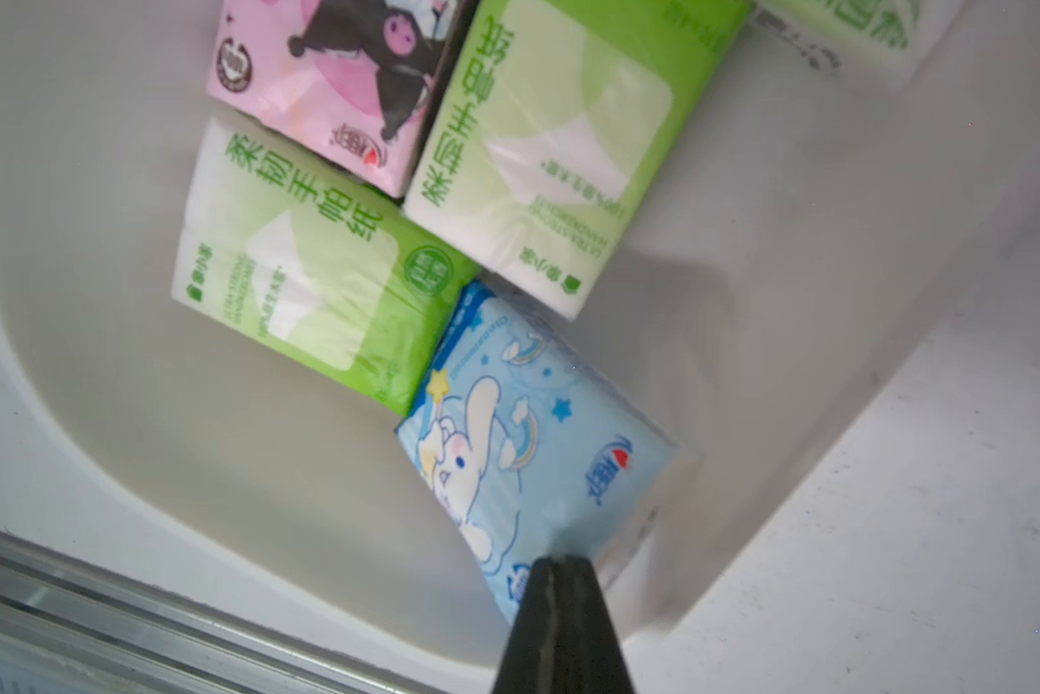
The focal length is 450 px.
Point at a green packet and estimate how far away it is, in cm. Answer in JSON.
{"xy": [305, 264], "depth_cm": 12.0}
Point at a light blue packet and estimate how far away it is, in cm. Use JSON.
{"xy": [545, 464], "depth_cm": 10.1}
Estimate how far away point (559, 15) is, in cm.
9.5
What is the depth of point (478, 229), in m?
0.110
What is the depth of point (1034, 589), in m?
0.157
